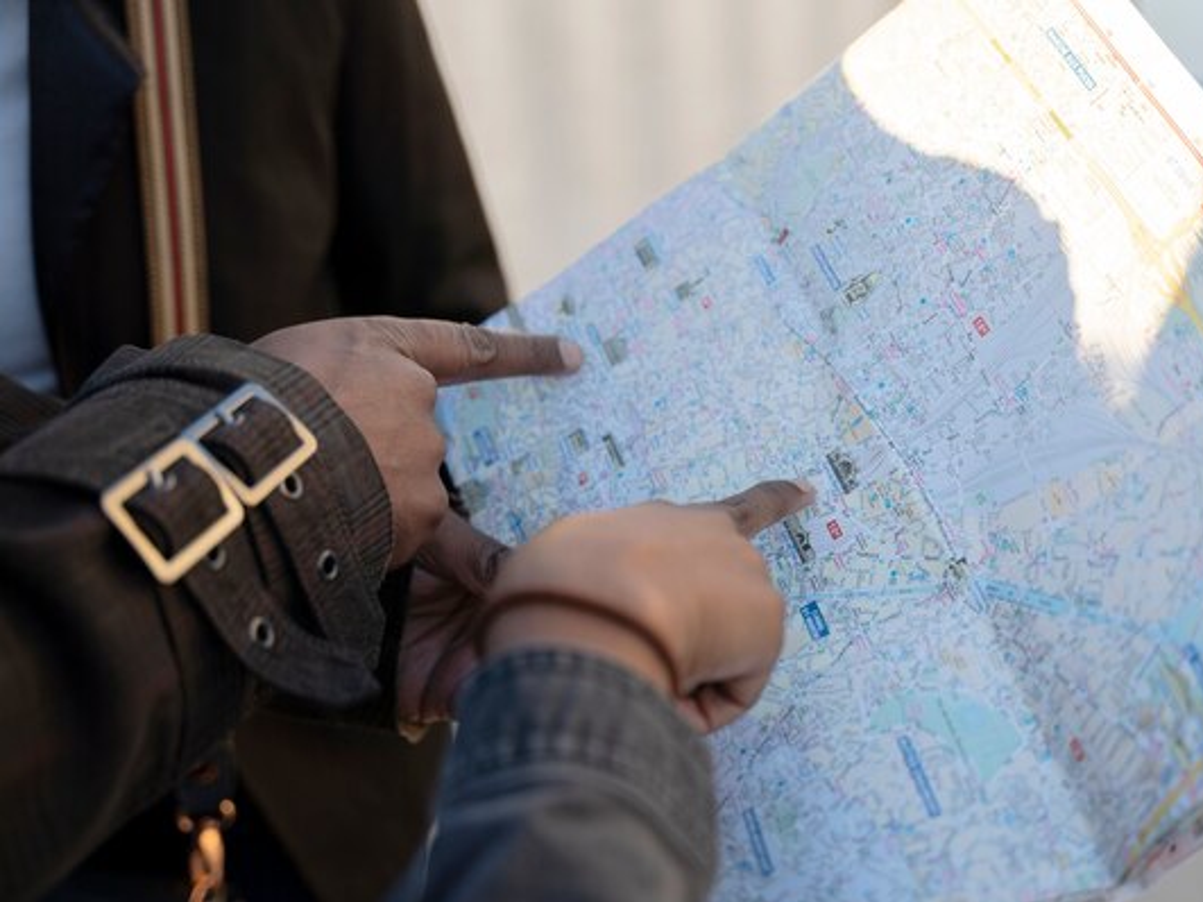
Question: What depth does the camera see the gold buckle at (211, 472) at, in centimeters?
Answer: 67.6 cm.

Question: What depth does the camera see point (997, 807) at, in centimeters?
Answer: 70.3 cm.

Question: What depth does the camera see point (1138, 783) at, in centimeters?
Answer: 68.0 cm.

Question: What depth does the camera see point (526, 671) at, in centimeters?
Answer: 60.6 cm.

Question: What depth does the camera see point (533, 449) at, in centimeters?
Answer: 90.5 cm.

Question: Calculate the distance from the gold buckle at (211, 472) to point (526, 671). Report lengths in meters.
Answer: 0.147 m.

